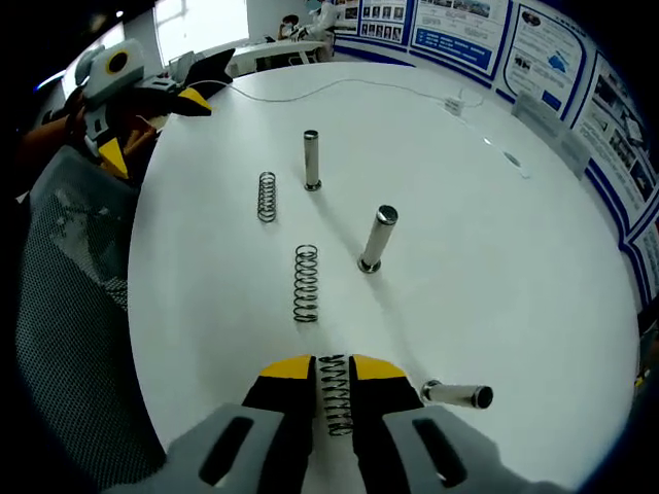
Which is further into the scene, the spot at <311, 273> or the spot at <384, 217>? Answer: The spot at <311, 273>.
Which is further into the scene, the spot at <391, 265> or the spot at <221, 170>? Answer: The spot at <221, 170>.
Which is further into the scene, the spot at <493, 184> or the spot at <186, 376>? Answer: The spot at <493, 184>.
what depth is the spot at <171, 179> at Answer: 20.5cm.
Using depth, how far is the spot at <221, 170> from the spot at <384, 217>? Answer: 19.8cm.
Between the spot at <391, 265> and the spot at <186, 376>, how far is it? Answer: 17.1cm.
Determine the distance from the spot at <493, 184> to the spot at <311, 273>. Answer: 26.3cm.
